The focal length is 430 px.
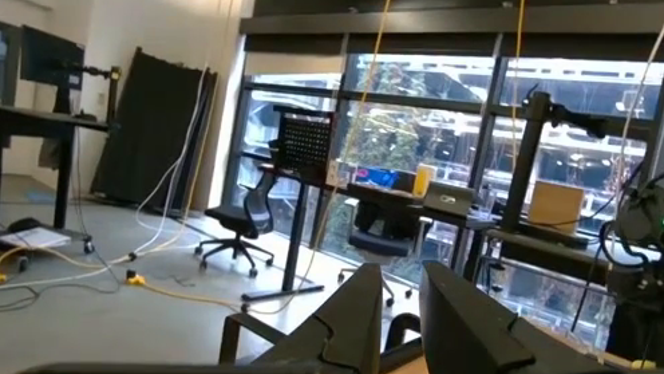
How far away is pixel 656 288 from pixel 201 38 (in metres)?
4.752

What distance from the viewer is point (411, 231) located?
11.271 ft

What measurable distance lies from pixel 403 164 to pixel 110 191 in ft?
9.019

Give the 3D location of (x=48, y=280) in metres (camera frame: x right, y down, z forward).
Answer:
(-1.628, 0.544, 2.573)

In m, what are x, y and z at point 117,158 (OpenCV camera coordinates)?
(-2.001, -0.257, 4.200)

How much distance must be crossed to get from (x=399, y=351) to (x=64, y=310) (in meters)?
2.234

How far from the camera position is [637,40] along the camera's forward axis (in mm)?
2811

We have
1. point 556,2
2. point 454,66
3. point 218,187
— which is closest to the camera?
point 556,2

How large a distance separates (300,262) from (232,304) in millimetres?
1107

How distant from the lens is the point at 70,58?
10.415ft

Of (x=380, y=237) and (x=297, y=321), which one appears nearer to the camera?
(x=297, y=321)

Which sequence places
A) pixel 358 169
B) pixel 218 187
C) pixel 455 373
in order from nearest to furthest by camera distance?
pixel 455 373
pixel 358 169
pixel 218 187

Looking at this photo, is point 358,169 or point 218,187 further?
point 218,187

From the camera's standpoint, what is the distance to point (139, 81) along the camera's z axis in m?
4.241

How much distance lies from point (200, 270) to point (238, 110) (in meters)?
2.043

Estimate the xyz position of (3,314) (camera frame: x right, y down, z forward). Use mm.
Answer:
(-1557, 607, 2125)

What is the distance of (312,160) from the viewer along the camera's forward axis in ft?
8.529

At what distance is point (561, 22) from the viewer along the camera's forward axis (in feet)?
9.818

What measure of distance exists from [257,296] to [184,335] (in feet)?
2.468

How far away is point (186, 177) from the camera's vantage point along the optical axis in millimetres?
4481

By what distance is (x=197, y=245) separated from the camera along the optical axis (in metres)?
3.609

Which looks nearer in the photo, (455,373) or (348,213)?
(455,373)

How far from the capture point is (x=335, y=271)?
3.807 m
